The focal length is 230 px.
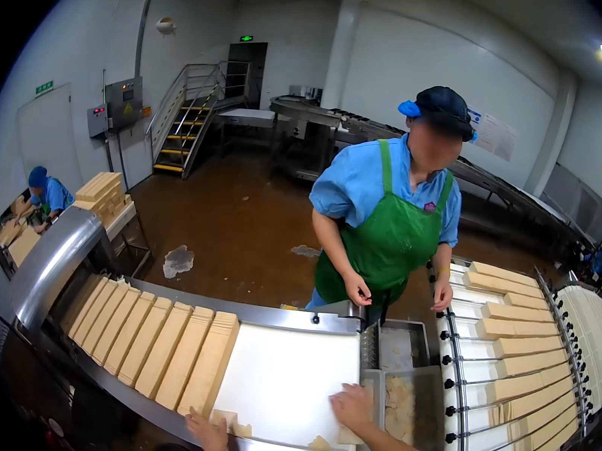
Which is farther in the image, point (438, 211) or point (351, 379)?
point (438, 211)

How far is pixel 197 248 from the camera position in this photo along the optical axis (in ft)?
7.942

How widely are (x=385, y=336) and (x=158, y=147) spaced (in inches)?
171.90

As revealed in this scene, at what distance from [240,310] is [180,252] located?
1.687m

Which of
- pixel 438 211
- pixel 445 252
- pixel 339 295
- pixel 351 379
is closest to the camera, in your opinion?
pixel 351 379

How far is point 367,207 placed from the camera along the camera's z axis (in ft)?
2.108

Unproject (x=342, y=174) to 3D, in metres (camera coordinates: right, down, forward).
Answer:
(0.121, -0.149, 0.658)

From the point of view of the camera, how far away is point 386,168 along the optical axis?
63.1cm

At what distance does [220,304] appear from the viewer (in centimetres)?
79.8

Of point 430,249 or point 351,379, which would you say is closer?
point 351,379

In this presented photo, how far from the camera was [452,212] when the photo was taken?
667mm

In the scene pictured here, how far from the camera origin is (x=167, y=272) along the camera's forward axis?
1.990m

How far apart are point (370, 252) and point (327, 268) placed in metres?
0.243

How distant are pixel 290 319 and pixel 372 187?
50.3cm

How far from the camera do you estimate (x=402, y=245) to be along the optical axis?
0.658 metres

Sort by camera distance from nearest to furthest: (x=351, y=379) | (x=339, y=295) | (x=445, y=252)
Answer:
1. (x=351, y=379)
2. (x=445, y=252)
3. (x=339, y=295)

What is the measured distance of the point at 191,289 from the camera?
1.891m

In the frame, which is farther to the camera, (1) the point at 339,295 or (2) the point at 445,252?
(1) the point at 339,295

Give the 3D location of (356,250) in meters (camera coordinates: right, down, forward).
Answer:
(0.186, 0.085, 0.765)

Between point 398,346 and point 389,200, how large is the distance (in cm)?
152.3

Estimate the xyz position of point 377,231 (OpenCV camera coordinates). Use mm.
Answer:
(229, 17, 668)

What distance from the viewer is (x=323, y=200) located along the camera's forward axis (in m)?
0.761

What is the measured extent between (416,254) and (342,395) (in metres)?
0.490
